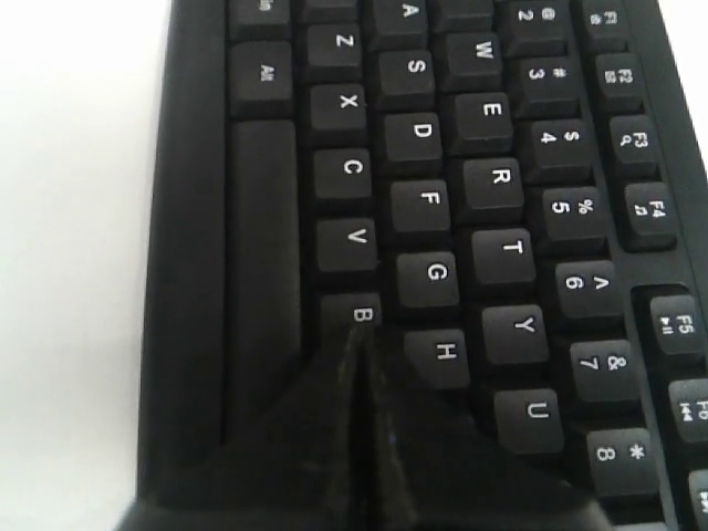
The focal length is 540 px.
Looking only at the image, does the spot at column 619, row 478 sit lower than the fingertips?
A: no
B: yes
B
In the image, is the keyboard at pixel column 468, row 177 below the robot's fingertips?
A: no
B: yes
A
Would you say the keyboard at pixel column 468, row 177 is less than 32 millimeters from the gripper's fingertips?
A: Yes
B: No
B
